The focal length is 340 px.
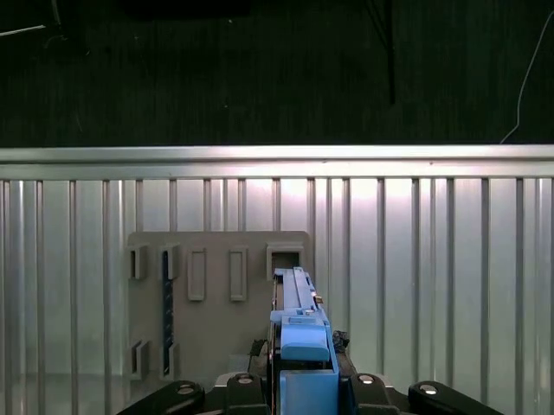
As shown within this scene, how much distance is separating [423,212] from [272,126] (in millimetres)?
885

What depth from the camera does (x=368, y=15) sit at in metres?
1.194

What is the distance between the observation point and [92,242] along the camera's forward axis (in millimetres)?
395

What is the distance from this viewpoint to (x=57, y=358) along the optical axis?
0.397m

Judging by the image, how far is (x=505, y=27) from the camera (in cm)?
119.3

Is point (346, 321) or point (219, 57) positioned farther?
point (219, 57)

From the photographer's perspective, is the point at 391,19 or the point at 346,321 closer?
the point at 346,321

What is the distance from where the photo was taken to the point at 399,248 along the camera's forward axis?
0.391 metres

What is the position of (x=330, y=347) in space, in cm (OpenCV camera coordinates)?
(2.0, 5.2, 13.0)

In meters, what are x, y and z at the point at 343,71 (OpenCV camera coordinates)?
(0.232, -0.492, 1.196)

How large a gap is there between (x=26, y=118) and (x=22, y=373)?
1155mm

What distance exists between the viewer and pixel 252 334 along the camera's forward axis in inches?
15.10

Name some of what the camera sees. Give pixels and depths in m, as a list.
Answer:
- fixture plate (217, 328): 0.383 m
- disk (296, 303): 0.183 m

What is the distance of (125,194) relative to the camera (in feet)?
1.290

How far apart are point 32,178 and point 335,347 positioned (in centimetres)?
41.1

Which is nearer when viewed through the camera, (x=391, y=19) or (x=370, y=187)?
(x=370, y=187)

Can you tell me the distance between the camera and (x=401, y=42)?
119.3 cm

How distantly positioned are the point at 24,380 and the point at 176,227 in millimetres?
255
